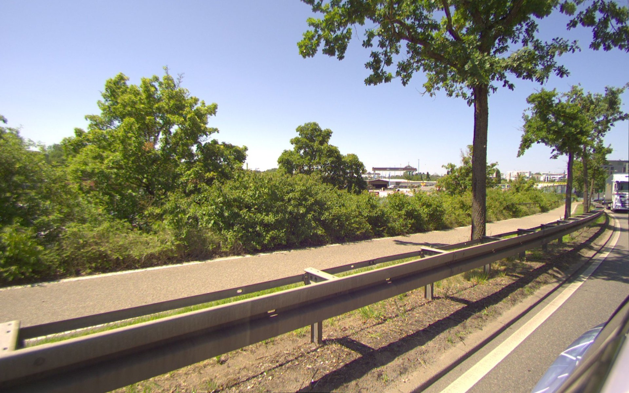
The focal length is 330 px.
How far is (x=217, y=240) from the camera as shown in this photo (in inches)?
245

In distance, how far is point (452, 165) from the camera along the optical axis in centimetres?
2404

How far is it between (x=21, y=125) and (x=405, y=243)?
8.30m

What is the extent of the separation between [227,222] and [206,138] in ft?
8.92

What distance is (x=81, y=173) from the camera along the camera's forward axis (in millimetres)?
6649

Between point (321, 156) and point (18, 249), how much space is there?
40.6ft

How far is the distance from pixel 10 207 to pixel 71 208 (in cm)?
132

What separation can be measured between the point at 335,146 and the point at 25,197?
526 inches

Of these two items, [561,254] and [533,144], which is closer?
[561,254]

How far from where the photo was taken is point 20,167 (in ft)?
16.7

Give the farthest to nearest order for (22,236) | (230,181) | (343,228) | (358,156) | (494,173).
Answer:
(494,173) → (358,156) → (343,228) → (230,181) → (22,236)

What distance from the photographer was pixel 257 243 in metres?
6.64

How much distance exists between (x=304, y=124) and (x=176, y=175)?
9944mm

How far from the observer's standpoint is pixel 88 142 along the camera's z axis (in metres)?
8.05

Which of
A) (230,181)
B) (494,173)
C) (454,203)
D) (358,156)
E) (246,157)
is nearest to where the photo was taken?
(230,181)

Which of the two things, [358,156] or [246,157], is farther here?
[358,156]

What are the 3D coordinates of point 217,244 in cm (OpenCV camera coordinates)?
(-179, 96, 625)

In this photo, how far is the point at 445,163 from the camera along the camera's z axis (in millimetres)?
24365

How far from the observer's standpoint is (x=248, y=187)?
24.5ft

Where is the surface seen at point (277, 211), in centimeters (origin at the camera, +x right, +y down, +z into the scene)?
(-71, 39, 719)

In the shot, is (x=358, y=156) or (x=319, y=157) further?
(x=358, y=156)

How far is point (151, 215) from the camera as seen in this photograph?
263 inches

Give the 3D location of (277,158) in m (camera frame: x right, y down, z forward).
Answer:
(-1.58, -1.63, 15.82)
